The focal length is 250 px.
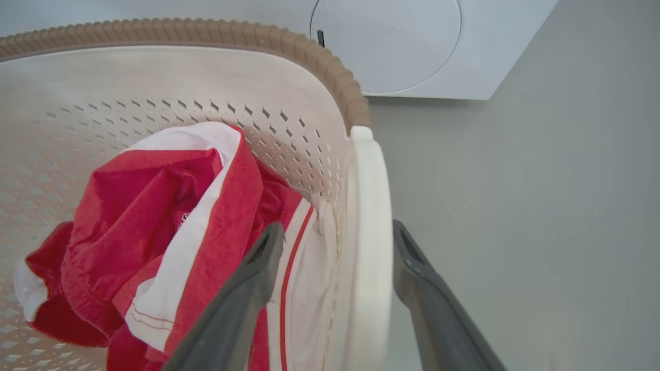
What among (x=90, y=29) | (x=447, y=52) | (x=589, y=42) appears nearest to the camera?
(x=90, y=29)

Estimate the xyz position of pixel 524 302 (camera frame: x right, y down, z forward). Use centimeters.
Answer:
(15.9, 7.9, 20.3)

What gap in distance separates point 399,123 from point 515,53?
0.107 m

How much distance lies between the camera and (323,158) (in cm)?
17.5

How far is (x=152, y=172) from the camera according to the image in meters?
0.186

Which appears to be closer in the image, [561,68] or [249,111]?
[249,111]

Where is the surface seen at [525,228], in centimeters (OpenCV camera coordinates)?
(17.0, 2.0, 21.9)

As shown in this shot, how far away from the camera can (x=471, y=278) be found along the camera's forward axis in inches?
8.37

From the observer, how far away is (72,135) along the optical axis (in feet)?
0.659

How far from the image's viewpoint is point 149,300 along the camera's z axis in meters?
0.145

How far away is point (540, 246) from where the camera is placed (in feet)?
0.699

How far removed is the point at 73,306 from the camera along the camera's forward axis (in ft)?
0.529

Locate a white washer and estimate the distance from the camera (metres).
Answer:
[412, 51], 0.197 metres

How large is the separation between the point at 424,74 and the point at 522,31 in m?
0.071

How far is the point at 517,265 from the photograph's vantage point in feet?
0.693

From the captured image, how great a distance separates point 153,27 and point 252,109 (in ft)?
0.210

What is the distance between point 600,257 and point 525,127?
0.440 feet

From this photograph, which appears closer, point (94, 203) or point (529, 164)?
point (94, 203)
